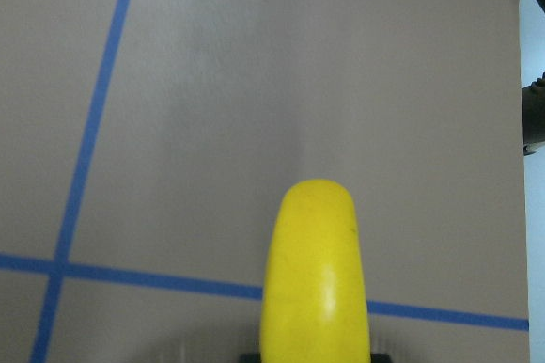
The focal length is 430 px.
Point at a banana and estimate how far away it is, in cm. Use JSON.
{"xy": [315, 315], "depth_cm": 14.3}
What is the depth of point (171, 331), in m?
0.325
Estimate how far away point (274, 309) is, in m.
0.151
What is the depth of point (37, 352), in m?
0.301
